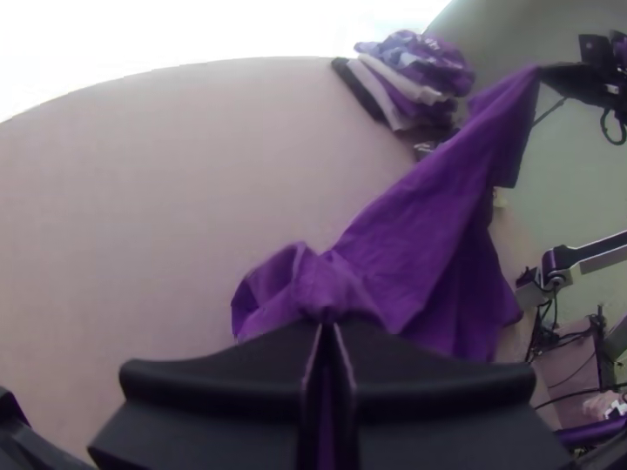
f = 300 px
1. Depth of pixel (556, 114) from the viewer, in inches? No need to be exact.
~46 inches
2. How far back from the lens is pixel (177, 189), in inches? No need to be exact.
~11 inches
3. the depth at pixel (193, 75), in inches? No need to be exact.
~15 inches
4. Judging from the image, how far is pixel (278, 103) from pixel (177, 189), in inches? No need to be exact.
~9 inches
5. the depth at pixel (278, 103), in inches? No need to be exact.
~17 inches
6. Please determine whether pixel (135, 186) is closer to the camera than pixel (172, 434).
nope
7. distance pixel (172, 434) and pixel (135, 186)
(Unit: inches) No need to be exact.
~12 inches
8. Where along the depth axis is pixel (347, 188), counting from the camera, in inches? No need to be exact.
~16 inches
